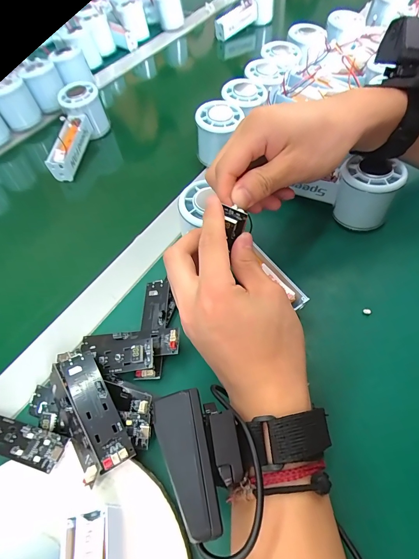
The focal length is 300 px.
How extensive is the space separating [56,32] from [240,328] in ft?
2.51

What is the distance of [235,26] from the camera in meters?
0.64

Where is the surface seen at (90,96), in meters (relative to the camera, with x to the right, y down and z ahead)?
(-0.165, -0.254, 0.423)

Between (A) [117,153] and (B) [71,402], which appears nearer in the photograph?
(B) [71,402]

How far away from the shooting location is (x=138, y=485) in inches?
7.98

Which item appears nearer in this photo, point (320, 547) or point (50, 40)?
point (320, 547)

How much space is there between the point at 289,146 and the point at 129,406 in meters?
0.23

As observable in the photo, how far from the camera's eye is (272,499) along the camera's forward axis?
0.16 m

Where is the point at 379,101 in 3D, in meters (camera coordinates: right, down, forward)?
(0.135, -0.140, 0.241)

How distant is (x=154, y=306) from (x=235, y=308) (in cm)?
11.8

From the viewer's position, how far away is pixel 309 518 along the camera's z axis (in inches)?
6.01

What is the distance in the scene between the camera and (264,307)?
0.19 meters

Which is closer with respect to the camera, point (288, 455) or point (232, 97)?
point (288, 455)

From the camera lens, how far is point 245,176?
232 millimetres

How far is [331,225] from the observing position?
0.34 metres

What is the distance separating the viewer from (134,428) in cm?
21.9

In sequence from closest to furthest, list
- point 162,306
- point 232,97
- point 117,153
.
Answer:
point 162,306 → point 232,97 → point 117,153

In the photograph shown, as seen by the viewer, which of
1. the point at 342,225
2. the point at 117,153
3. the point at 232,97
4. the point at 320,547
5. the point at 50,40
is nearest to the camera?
the point at 320,547

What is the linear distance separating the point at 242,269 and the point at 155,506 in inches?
6.54

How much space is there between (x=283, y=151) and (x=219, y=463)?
20.7 centimetres

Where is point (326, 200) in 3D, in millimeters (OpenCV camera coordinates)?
(127, -85, 331)

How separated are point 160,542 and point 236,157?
0.26m

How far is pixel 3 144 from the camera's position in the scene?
0.46m
